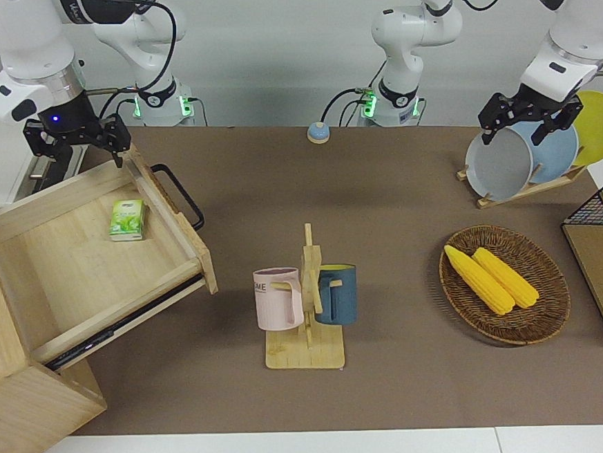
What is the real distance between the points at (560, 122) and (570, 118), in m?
0.021
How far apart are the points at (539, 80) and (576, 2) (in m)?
0.100
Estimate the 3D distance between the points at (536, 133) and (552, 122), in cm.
5.5
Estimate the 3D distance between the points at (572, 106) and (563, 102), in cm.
6.4
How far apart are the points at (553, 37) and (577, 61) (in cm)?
4.7
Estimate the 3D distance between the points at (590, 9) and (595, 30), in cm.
2.9
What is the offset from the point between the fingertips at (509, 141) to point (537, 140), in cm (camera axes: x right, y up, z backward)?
4.3, 0.1, 1.2
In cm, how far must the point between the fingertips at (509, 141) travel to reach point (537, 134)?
4.6
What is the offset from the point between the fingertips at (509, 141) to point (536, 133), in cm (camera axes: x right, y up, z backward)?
4.4, 1.4, 1.0
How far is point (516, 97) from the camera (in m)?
0.687
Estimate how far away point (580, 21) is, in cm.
54.7
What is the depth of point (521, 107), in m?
0.688
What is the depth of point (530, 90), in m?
0.655
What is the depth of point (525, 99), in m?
0.668
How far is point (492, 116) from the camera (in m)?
0.702
